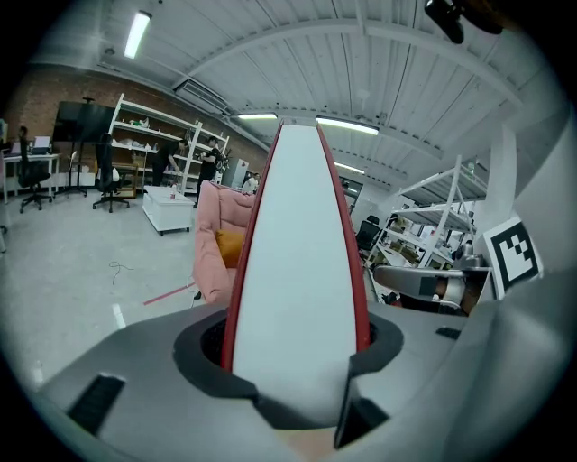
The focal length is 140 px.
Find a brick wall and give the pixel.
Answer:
(54, 91)

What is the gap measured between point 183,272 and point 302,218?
57.73 inches

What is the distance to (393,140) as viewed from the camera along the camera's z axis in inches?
75.76

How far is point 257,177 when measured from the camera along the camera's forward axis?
5.119m

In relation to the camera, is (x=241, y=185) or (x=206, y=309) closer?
(x=206, y=309)

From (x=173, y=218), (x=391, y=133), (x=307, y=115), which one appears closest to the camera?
(x=173, y=218)

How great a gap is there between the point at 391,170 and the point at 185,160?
5965mm

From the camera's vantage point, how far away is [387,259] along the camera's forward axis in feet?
5.957

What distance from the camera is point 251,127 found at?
4.226 meters

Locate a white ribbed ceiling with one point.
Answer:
[297,64]

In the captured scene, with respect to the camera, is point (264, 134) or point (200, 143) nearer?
point (200, 143)

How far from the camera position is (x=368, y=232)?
3.262 metres

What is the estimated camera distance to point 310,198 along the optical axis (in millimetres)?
93

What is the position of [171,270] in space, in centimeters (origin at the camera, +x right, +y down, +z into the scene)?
(-109.4, 36.8, 102.3)

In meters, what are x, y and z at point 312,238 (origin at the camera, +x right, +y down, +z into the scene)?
(0.014, 0.004, 0.076)

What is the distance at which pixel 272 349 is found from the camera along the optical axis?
1.89 inches

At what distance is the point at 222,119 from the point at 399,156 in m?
5.157

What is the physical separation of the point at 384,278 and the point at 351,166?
5.005m

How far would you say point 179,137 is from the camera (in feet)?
8.524
